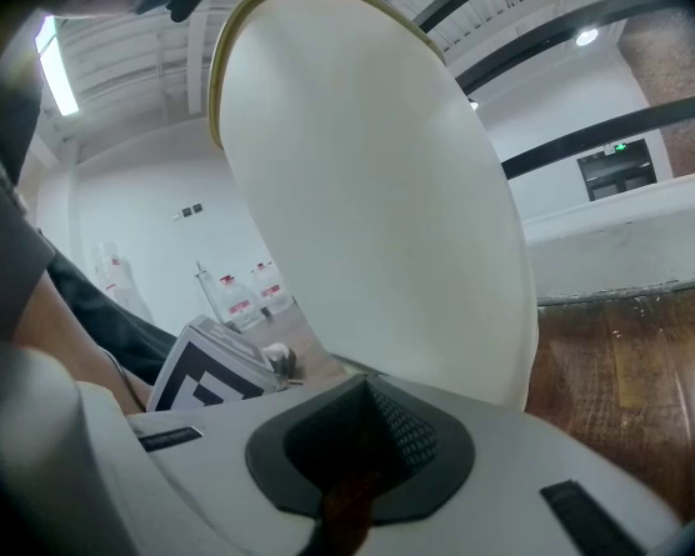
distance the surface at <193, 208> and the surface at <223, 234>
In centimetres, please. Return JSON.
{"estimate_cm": 49.0}
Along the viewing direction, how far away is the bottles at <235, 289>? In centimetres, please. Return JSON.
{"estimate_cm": 176.6}
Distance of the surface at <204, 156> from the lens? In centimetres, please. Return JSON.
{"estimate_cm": 181.3}
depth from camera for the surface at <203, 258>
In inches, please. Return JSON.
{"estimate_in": 69.2}
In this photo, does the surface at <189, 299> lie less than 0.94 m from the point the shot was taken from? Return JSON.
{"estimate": false}
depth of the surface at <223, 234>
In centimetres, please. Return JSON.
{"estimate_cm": 188.0}
